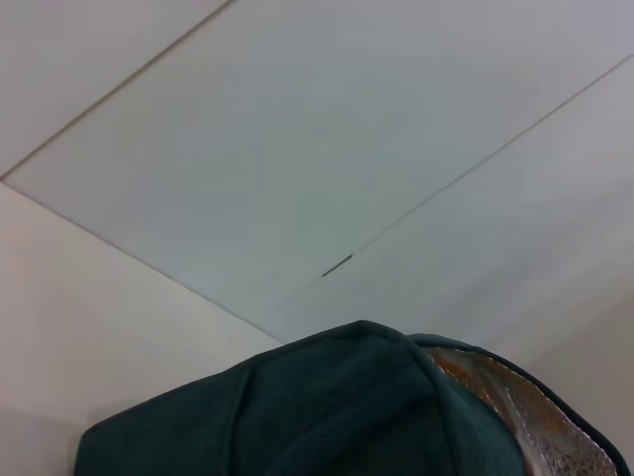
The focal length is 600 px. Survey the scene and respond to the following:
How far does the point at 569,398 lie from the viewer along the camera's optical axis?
1.547m

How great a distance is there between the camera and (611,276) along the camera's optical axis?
52.68 inches

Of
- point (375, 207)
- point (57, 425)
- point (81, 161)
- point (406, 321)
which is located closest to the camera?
point (57, 425)

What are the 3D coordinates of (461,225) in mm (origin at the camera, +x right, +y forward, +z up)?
(199, 799, 21)

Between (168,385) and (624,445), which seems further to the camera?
(624,445)

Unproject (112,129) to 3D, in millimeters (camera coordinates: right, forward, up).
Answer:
(-139, 425, 78)

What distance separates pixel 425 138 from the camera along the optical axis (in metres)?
0.611

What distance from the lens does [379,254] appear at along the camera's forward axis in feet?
2.475

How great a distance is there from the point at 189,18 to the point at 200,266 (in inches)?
10.67

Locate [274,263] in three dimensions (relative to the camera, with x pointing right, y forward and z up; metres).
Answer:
(-0.039, 0.657, -0.024)

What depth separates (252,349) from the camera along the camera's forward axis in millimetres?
688

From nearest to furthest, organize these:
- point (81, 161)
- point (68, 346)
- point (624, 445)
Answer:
point (68, 346) < point (81, 161) < point (624, 445)

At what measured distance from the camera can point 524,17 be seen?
1.775 feet

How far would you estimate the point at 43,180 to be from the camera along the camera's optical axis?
431 mm

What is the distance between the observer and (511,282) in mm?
1060

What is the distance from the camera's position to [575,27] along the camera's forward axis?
0.588 metres

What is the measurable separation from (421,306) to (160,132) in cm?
60.9

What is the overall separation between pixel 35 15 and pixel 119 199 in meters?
0.167

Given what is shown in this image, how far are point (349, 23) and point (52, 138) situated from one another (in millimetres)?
227

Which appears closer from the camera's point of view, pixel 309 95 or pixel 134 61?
pixel 134 61

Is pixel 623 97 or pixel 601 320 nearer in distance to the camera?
pixel 623 97

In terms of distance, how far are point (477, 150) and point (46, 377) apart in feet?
1.667

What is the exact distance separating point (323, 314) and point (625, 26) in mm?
482
